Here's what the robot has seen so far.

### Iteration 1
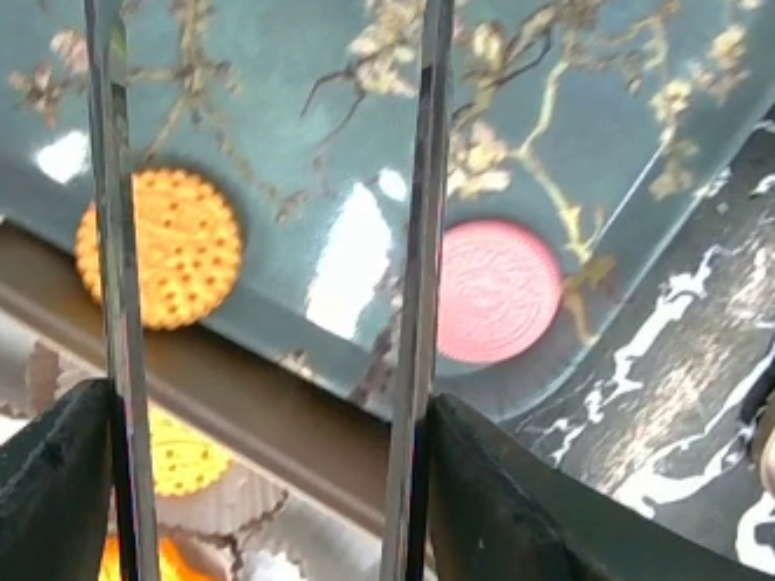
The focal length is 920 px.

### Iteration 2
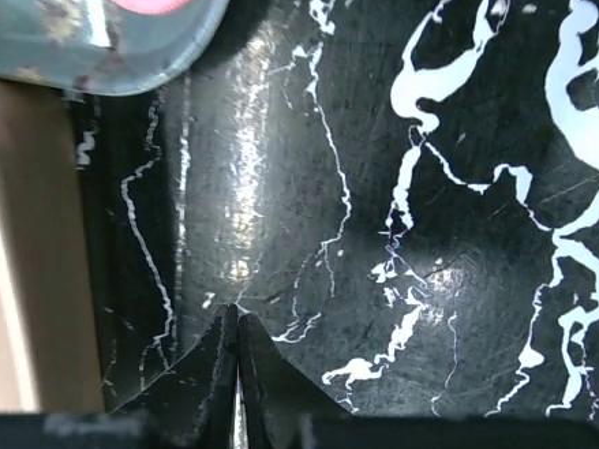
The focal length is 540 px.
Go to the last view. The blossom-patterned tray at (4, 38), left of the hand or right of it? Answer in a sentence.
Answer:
Aligning the TCP with the blossom-patterned tray at (4, 38) requires a shift to the left.
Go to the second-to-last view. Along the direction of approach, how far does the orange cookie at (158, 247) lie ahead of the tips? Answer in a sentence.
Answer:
Measured along the approach axis, the fingertips are short of the orange cookie at (158, 247) by 10.0 centimeters.
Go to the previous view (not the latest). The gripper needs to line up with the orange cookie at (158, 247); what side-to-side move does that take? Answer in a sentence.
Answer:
The left/right displacement of the orange cookie at (158, 247) relative to the tool tip is 3.3 centimeters left.
